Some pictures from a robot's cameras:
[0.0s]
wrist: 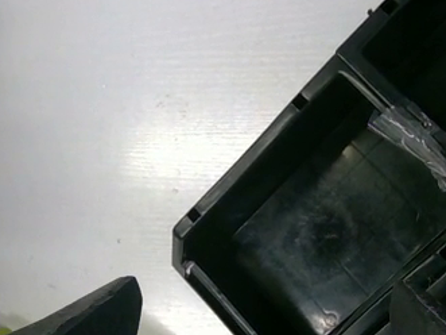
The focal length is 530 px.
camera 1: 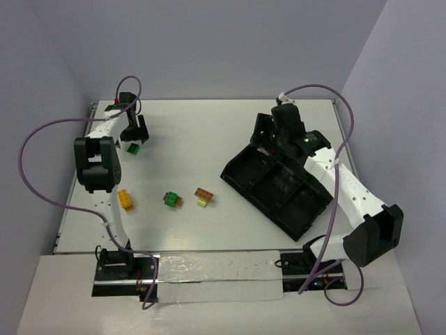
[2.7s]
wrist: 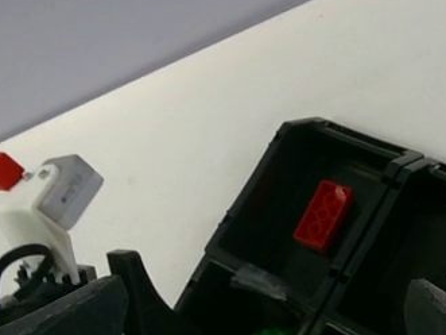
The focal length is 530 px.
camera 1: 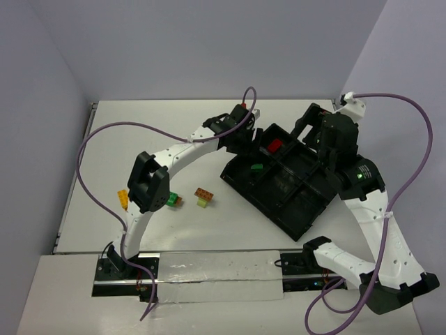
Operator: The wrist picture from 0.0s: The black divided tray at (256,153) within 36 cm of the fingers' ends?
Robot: yep
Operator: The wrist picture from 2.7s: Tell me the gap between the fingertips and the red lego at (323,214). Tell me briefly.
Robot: It measures 36.1 cm.
